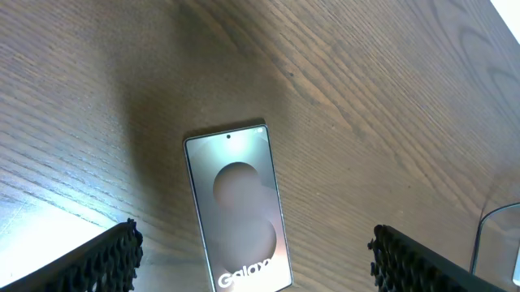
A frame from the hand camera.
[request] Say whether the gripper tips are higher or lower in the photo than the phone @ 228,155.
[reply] In the photo, the gripper tips appear lower than the phone @ 228,155.
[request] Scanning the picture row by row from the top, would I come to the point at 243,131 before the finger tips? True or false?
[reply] True.
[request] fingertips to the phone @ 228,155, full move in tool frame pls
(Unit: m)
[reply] Go 0.028 metres to the left, 0.036 metres down and 0.133 metres forward.
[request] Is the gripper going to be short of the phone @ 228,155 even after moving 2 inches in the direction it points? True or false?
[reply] True.
